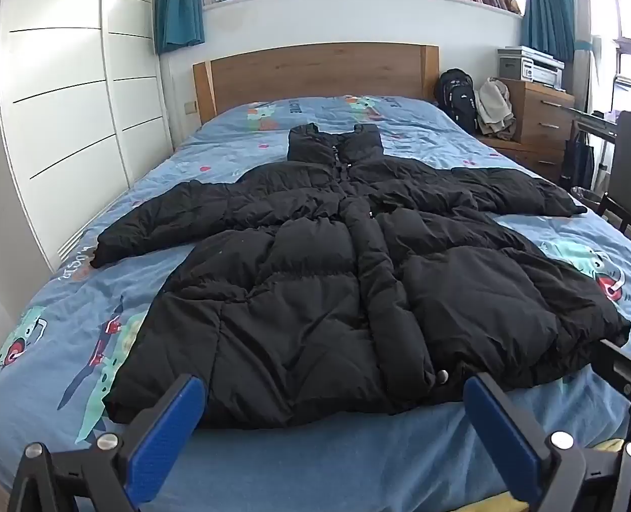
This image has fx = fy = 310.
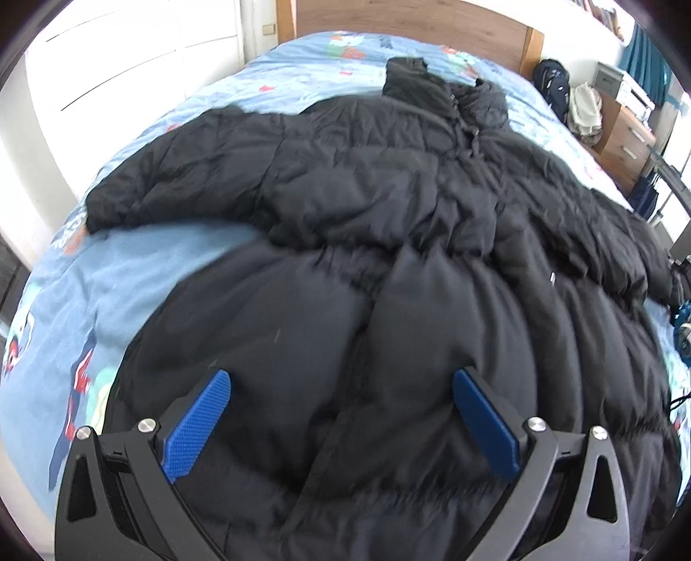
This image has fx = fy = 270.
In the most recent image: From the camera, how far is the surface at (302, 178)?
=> About 7.8 inches from the camera.
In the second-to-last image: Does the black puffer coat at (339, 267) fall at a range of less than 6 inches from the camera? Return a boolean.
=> false
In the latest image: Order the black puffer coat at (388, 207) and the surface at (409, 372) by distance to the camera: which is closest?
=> The nearer one is the surface at (409, 372).
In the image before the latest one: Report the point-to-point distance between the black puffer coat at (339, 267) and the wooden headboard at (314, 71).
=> About 70.9 inches.
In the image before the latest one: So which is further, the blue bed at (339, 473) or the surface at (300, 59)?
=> The surface at (300, 59).
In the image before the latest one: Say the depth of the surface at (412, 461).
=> Roughly 8.7 inches.
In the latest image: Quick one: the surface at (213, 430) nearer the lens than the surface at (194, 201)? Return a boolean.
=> true
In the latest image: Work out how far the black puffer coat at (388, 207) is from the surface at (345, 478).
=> I get 6.7 inches.
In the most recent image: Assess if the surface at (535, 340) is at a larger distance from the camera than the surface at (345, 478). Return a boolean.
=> true
